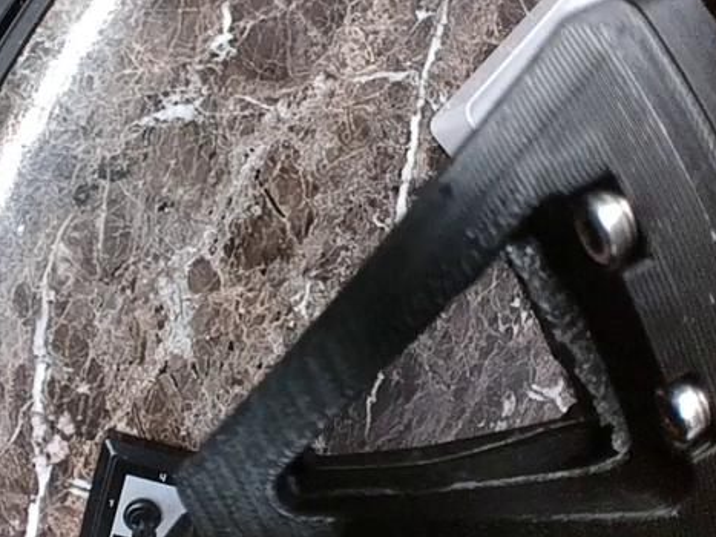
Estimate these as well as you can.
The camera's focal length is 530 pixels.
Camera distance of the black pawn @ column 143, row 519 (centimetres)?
20.8 centimetres, roughly.
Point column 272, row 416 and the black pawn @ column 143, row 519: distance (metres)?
I get 0.198 metres.
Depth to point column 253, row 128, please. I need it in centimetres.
Close to 24.3 centimetres.
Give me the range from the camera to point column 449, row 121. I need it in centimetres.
Point column 449, row 121 sits about 26.8 centimetres away.
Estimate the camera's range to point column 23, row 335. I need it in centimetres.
Estimated at 20.1 centimetres.
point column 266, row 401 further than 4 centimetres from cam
yes
